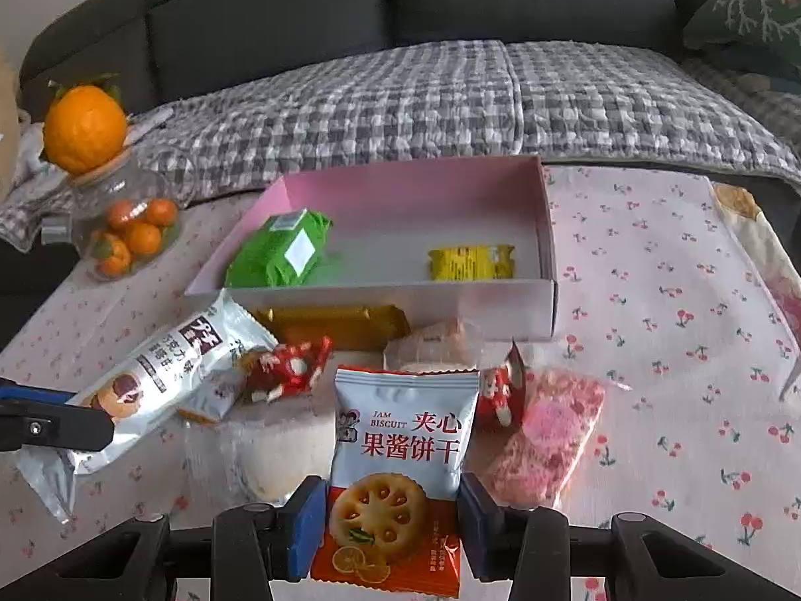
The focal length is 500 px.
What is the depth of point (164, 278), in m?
0.46
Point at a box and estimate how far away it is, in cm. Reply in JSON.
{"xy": [389, 211], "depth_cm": 44.9}
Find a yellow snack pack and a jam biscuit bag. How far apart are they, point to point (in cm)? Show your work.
Yellow snack pack: pixel (455, 262), depth ~ 32.9 cm
Jam biscuit bag: pixel (404, 430), depth ~ 14.5 cm
Gap in the image plane ~ 9.7 cm
Depth gap = 32.9 - 14.5 = 18.4 cm
Straight-line distance = sqrt(gap in the image plane**2 + depth gap**2) = sqrt(9.7**2 + 18.4**2) = 20.8 cm
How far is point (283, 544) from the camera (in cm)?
9.9
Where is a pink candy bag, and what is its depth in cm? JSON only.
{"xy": [529, 475], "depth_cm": 20.9}
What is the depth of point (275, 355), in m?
0.27
